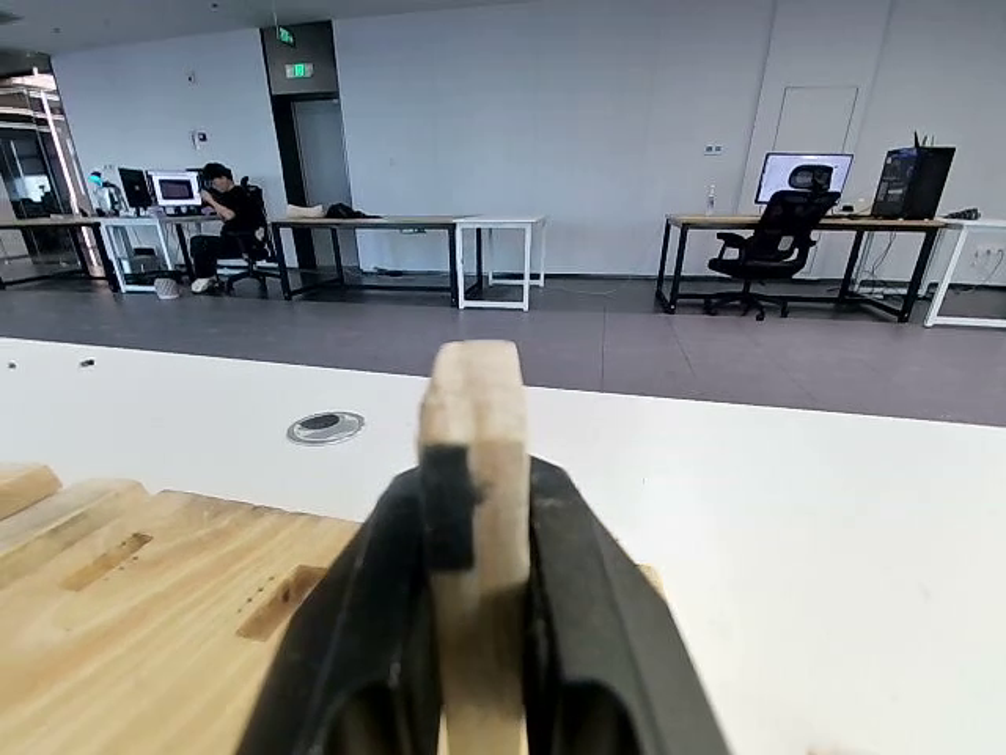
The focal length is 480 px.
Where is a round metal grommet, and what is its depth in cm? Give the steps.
Location: (323, 428)
Opposite edges: (288, 428), (362, 428)
Size in the image = 362 − 288 = 74 px
Actual size ≈ 5.8 cm
Depth = focal length × actual size ÷ size in the image = 480 × 5.8 ÷ 74 = 37.6 cm
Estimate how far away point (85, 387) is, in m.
0.45
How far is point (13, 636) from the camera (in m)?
0.17
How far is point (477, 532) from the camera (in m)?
0.06
